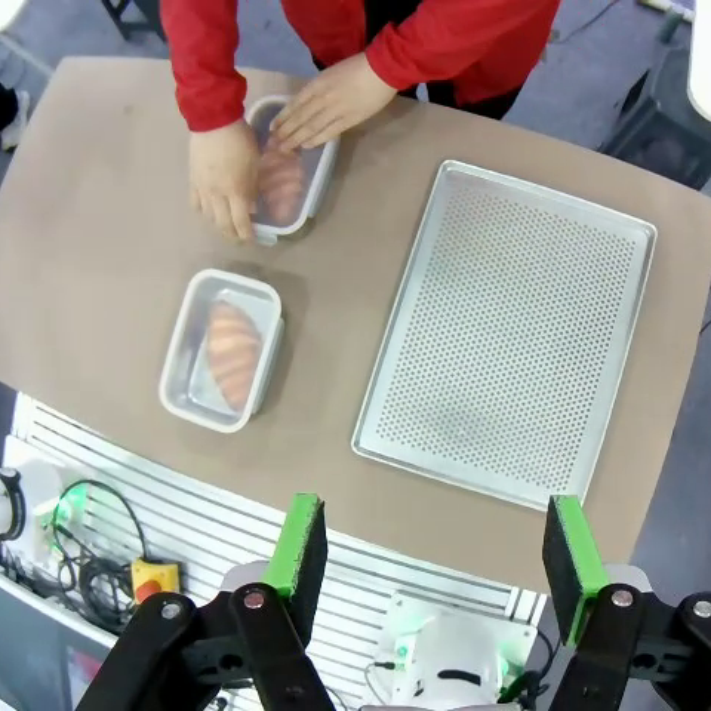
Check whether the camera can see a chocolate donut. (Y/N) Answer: N
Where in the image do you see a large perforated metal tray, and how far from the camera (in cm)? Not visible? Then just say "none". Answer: column 510, row 334, 68.4 cm
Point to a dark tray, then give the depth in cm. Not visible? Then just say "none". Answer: none
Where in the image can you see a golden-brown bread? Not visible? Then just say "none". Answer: column 230, row 348
